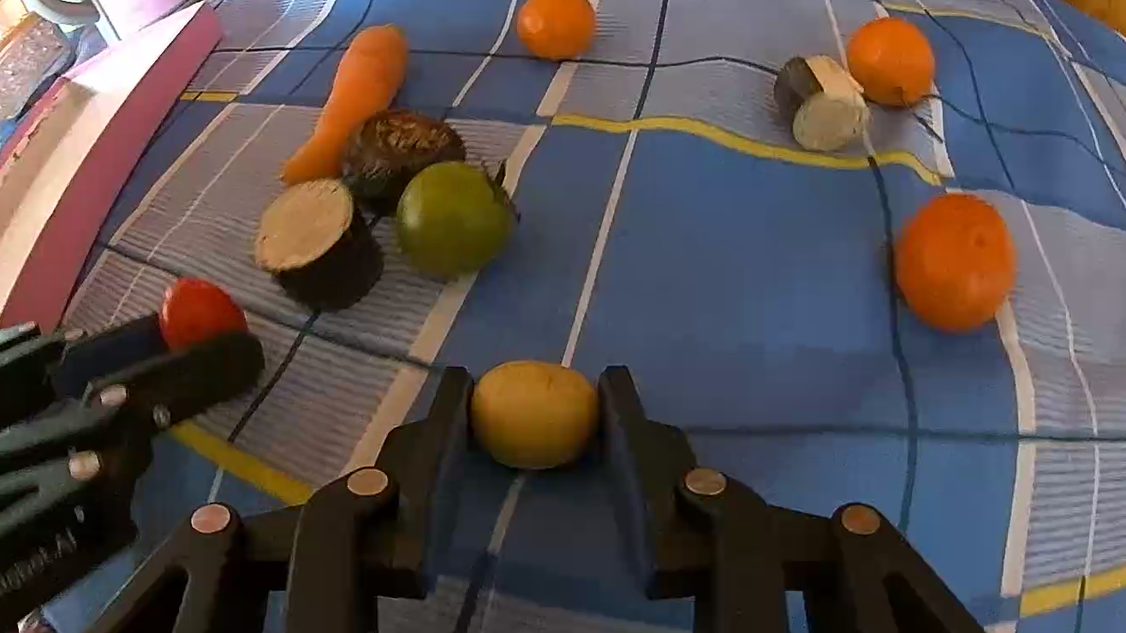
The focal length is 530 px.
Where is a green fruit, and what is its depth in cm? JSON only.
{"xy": [457, 217], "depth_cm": 14.1}
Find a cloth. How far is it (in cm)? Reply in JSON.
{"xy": [752, 228], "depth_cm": 15.3}
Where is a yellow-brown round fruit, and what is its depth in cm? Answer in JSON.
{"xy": [533, 414], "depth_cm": 10.3}
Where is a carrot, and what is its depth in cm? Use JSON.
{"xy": [372, 69], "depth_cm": 20.4}
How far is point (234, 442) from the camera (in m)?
0.123
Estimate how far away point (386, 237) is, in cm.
17.0
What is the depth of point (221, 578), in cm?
5.2
